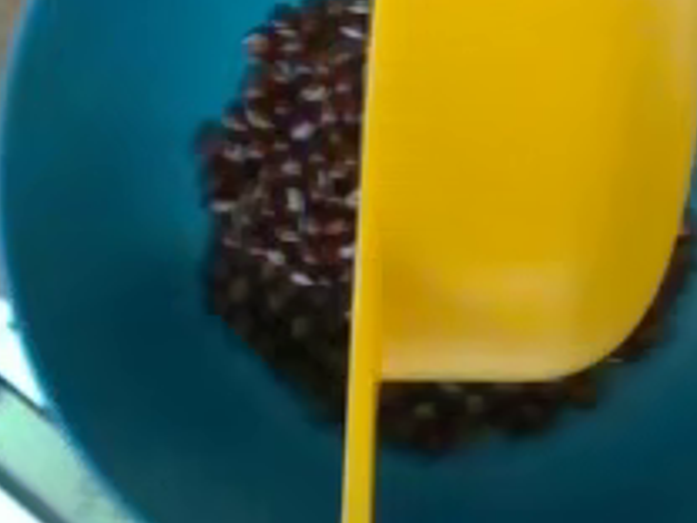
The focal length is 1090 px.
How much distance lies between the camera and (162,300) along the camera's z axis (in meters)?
0.236

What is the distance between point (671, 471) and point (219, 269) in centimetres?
10.7

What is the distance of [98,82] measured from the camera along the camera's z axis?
218 millimetres

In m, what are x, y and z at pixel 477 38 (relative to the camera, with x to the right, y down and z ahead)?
(0.012, -0.021, 0.099)

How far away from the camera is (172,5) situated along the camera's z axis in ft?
0.757

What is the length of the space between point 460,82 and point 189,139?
156mm

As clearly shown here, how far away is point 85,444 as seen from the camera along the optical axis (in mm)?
195

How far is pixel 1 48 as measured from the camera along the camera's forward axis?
304 millimetres

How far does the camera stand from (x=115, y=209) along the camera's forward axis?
0.226 meters

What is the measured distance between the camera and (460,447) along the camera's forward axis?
0.813 ft

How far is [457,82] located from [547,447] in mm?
162

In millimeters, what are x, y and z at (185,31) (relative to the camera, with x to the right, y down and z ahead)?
(-36, -51, 239)

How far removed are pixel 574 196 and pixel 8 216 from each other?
0.126 m

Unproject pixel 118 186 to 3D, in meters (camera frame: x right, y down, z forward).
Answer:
(-0.048, -0.016, 0.228)

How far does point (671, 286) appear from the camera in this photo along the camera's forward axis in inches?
9.70

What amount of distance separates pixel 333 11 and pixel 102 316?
0.090m

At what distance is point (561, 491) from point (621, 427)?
21 mm

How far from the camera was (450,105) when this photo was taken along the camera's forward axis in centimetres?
9.9
